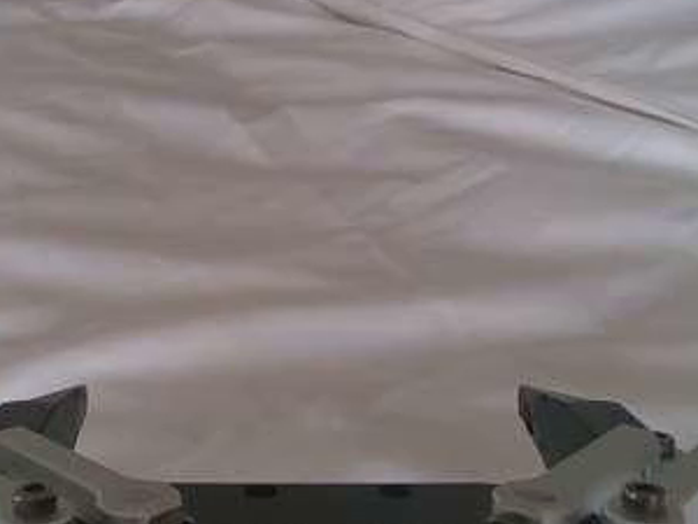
<question>At what distance from the camera does point (347, 322) appear (cm)?</question>
<answer>43.5 cm</answer>
<question>Depth of point (245, 350) from the viewer (cm)?</question>
<answer>42.6 cm</answer>
<question>Judging by depth only, is point (436, 392) nearer to the viewer than point (103, 119)? (Y/N)</question>
<answer>Y</answer>
<question>Need the camera-distance difference: point (426, 275) minus point (664, 334). (in cm)</question>
<answer>6.7 cm</answer>
<question>From the camera, how far is point (378, 110) (cm)?</question>
<answer>64.1 cm</answer>
<question>Taking depth into account, what's the distance between point (103, 119) and point (664, 334) (cm)?</question>
<answer>45.8 cm</answer>
